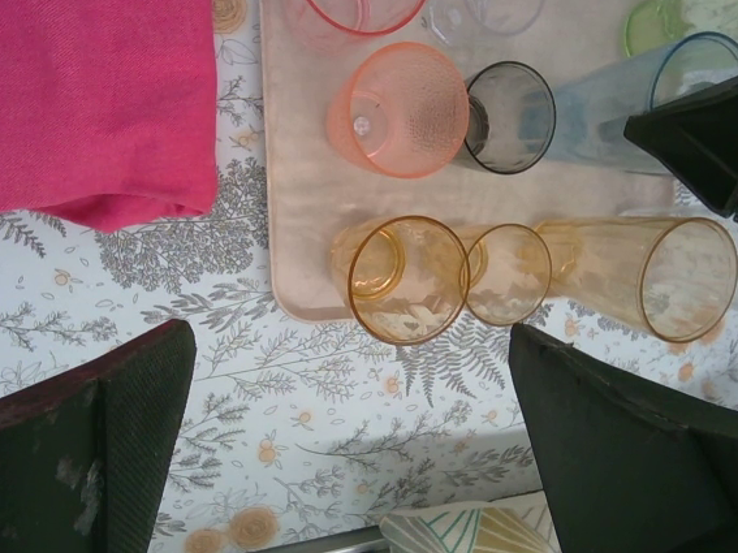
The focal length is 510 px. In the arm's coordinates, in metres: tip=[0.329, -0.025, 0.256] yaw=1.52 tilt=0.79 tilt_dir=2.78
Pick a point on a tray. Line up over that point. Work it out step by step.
Tray: pixel (319, 194)
Where the gripper would land: (257, 252)
Offset right in the picture ≈ 0.048 m
Offset up in the picture ≈ 0.043 m
Picture right, in the arm's axes = (cos(yaw), sin(yaw)) = (cos(1.52), sin(1.52)) = (0.051, 0.999)
Picture up, in the arm's axes = (-sin(yaw), cos(yaw)) = (-0.999, 0.051)
Move = offset right * picture right + offset up * picture up = 0.048 * (0.051, 0.999) + 0.043 * (-0.999, 0.051) = (-0.041, 0.050) m
Target = tip + move = (0.329, -0.025) + (-0.041, 0.050) = (0.288, 0.025) m
Distance to move = sqrt((-0.041)^2 + 0.050^2) = 0.065 m
Lined up already (within 0.02 m)? 0.065 >= 0.02, so no
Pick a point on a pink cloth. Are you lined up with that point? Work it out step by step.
Pink cloth: pixel (77, 74)
Where the gripper would land: (257, 252)
Offset right in the picture ≈ -0.105 m
Offset up in the picture ≈ 0.111 m
Picture right, in the arm's axes = (cos(yaw), sin(yaw)) = (cos(1.52), sin(1.52)) = (0.051, 0.999)
Picture up, in the arm's axes = (-sin(yaw), cos(yaw)) = (-0.999, 0.051)
Move = offset right * picture right + offset up * picture up = -0.105 * (0.051, 0.999) + 0.111 * (-0.999, 0.051) = (-0.116, -0.099) m
Target = tip + move = (0.329, -0.025) + (-0.116, -0.099) = (0.213, -0.124) m
Distance to move = sqrt((-0.116)^2 + (-0.099)^2) = 0.153 m
Lined up (within 0.02 m)? 0.153 >= 0.02, so no
